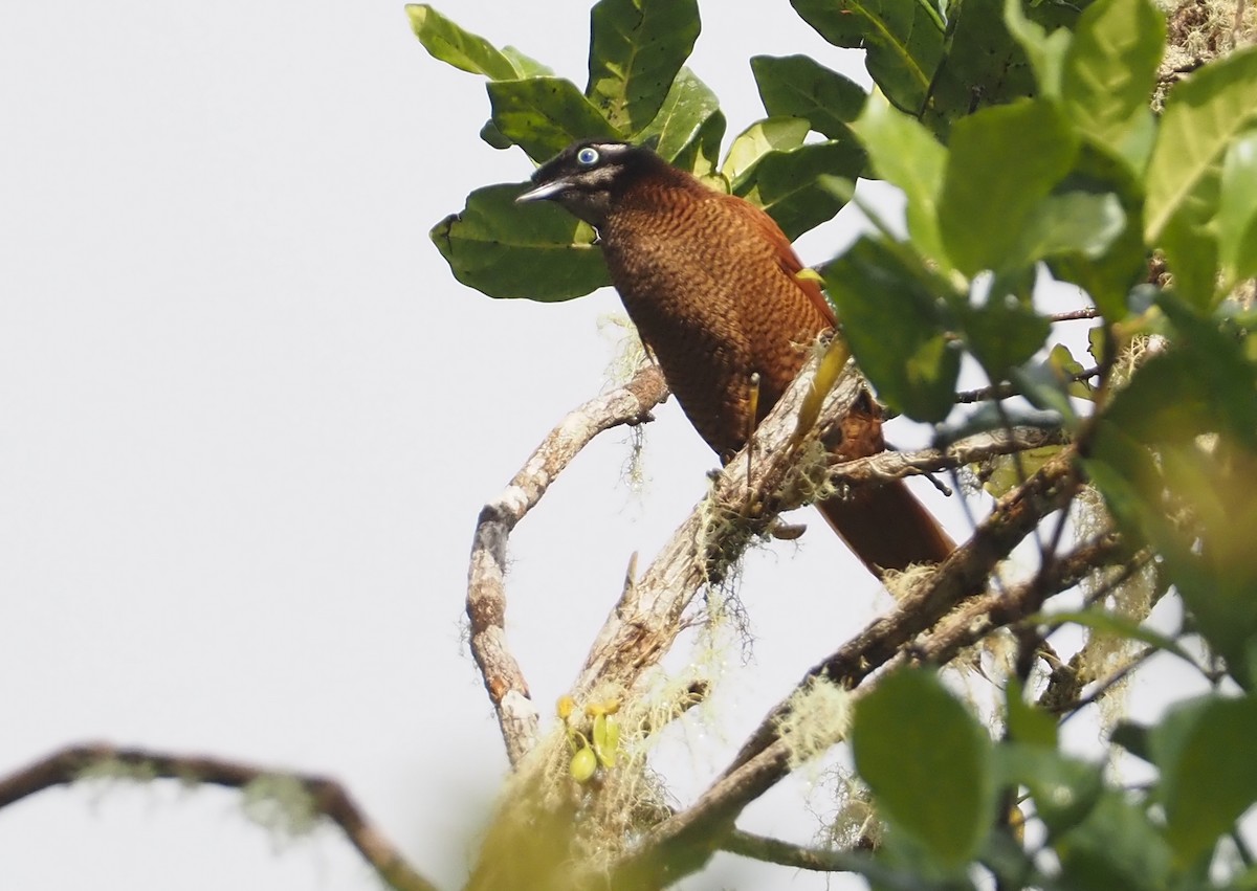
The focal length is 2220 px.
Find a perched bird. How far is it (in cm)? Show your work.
Location: (728, 318)
Edges: (585, 145), (920, 559)
Size in pixels = √((920 - 585)² + (559 - 145)²) = 533 px
Real size ≈ 22.0 cm
Distance = focal length · real size / size in pixels = 2220 · 22.0 / 533 = 91.6 cm
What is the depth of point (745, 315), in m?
0.914
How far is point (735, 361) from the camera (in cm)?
90.6
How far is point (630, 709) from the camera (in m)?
0.679
